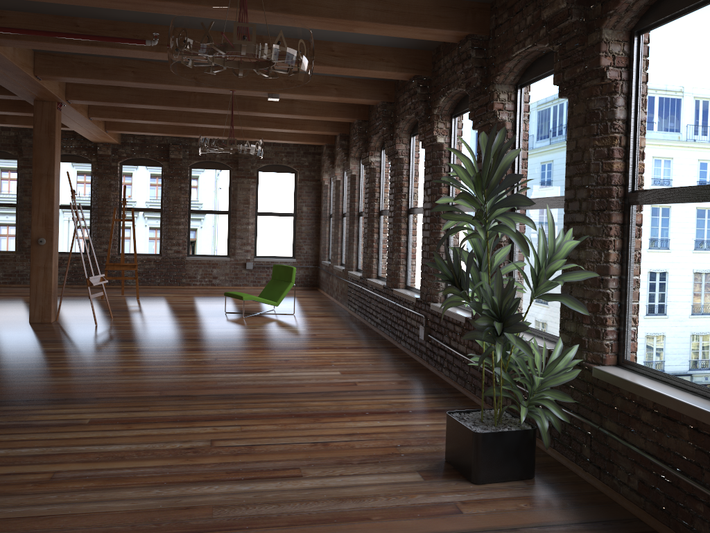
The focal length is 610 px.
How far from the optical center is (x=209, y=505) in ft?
10.5

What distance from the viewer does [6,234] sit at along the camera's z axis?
13.0 metres

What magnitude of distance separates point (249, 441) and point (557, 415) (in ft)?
6.64

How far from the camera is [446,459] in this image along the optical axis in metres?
3.91

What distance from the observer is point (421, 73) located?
21.6 feet

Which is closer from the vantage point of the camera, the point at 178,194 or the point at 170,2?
the point at 170,2

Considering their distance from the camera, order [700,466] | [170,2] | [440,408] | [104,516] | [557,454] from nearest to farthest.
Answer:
[700,466] → [104,516] → [557,454] → [170,2] → [440,408]

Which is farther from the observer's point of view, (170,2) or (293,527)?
(170,2)

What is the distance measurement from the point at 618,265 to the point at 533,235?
1.12m

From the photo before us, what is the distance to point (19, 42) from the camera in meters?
5.82

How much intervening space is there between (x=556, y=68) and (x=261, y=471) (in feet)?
10.5

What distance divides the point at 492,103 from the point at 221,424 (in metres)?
3.31

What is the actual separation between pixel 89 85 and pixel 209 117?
2.18 metres

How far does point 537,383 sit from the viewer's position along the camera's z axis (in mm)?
3669

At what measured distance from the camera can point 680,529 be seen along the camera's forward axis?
296 cm

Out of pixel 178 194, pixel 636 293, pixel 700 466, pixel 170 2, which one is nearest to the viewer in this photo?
pixel 700 466

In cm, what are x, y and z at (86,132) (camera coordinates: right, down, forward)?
(-501, -197, 1145)

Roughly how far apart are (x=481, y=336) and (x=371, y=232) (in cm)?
590

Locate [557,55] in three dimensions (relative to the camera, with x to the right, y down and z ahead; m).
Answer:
(1.36, -1.22, 4.12)

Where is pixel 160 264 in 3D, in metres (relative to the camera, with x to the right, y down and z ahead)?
(-4.28, 0.59, 13.51)

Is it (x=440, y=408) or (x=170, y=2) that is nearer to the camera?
(x=170, y=2)

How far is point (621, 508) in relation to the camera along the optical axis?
3.33 m

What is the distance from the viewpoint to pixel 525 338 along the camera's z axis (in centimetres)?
420
